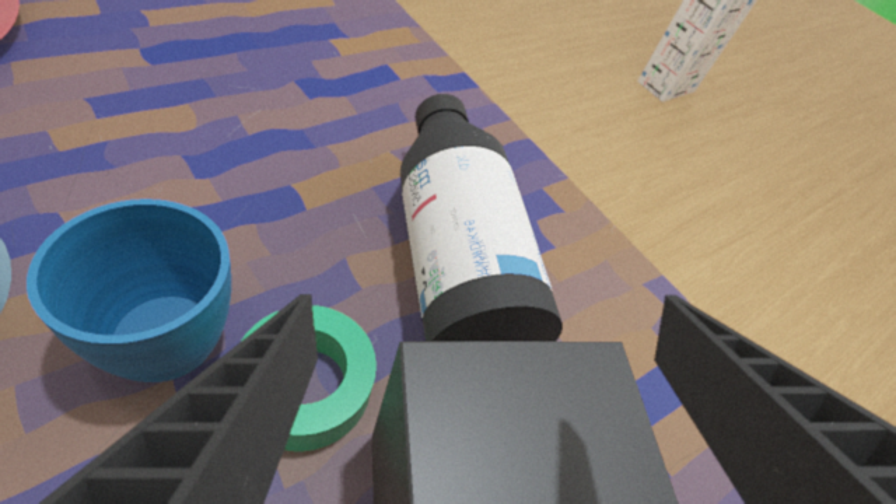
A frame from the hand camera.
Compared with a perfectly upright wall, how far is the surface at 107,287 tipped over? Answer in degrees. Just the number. 14
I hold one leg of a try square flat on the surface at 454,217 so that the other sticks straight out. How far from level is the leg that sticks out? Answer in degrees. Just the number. 58
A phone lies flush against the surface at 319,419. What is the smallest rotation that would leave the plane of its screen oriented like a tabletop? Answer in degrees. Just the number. 0
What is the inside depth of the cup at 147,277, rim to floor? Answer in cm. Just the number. 5.0
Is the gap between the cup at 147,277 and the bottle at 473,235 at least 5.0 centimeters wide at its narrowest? Yes.
